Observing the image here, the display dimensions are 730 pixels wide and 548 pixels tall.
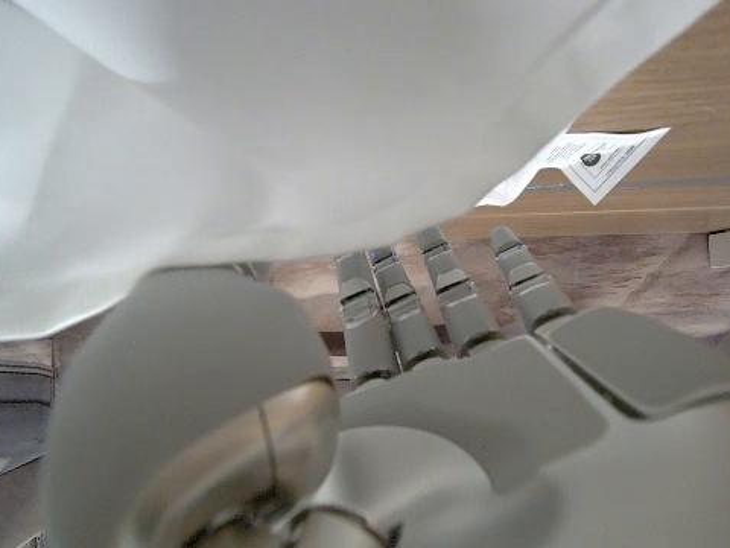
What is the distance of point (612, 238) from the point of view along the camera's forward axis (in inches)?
19.57

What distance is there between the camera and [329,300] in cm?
55.5

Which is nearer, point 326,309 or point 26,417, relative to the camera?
point 326,309

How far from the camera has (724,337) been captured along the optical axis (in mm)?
456

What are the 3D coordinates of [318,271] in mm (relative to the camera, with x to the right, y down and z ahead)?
(-77, -3, 564)

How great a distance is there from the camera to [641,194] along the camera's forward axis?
0.279m

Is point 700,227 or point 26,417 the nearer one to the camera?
point 700,227

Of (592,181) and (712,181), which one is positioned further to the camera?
(712,181)

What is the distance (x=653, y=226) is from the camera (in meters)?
0.424

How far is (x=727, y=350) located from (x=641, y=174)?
1.357 feet

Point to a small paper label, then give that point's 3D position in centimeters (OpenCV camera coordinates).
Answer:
(584, 160), at (13.1, -6.2, 20.0)

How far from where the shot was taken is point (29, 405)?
674 mm

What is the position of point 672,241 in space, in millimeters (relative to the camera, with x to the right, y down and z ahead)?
(447, -43, 484)

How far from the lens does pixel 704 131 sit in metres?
0.167

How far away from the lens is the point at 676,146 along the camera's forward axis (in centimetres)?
18.6

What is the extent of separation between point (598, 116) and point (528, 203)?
0.162 m

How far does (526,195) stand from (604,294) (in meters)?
0.305

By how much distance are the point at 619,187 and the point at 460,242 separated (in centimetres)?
27.3
